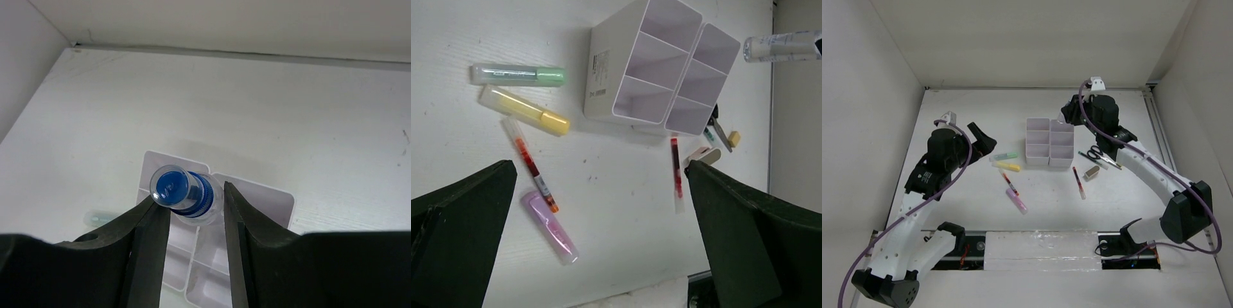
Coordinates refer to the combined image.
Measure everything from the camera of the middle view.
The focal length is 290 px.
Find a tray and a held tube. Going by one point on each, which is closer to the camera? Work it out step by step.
Tray: pixel (597, 75), depth ≈ 40.1 cm
Held tube: pixel (781, 46), depth ≈ 33.4 cm
Depths: 33.4 < 40.1
Answer: held tube
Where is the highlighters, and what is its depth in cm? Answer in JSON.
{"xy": [524, 109], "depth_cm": 35.8}
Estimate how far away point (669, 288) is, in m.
0.523
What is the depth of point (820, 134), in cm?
74.7
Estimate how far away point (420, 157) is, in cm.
30.2
